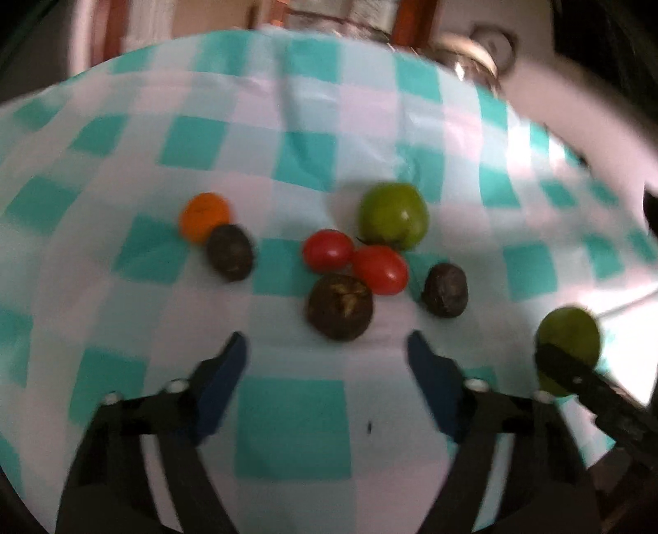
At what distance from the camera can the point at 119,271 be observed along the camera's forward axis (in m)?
0.136

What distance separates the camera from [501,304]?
0.187 metres

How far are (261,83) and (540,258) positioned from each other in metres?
0.323

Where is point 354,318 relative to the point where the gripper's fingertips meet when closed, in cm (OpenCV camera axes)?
(1.4, -0.7, 0.6)

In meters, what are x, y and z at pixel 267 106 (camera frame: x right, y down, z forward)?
(-0.058, -0.156, 0.202)

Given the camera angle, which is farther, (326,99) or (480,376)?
(326,99)

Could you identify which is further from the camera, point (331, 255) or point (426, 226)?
point (426, 226)

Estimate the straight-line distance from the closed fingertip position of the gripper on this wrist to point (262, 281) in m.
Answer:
0.062

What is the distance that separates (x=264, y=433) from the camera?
101 mm

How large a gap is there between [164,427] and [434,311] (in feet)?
0.541

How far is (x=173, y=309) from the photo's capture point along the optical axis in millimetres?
137

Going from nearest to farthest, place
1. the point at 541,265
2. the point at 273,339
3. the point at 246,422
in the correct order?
the point at 246,422 → the point at 273,339 → the point at 541,265

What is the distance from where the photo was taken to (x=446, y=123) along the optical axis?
0.697 feet

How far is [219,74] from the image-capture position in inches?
6.98

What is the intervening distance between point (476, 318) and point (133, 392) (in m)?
0.238

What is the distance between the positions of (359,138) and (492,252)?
167mm

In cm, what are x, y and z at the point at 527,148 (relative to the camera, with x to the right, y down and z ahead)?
(27.8, -16.8, 24.2)

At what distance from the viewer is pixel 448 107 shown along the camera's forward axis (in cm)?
20.8

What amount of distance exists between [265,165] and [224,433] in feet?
0.675

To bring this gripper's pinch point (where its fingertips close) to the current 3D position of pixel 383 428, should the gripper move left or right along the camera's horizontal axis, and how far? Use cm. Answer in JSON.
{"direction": "right", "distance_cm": 2.9}

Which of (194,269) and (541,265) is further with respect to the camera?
(541,265)

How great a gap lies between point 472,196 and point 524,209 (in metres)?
0.076

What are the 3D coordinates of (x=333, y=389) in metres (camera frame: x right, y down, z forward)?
(0.003, 0.064, 0.125)

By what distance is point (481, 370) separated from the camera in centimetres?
14.2

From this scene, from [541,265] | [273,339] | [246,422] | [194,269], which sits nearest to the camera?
[246,422]

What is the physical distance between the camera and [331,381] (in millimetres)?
127

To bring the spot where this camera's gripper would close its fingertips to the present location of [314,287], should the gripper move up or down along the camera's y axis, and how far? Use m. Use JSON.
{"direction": "up", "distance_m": 0.024}
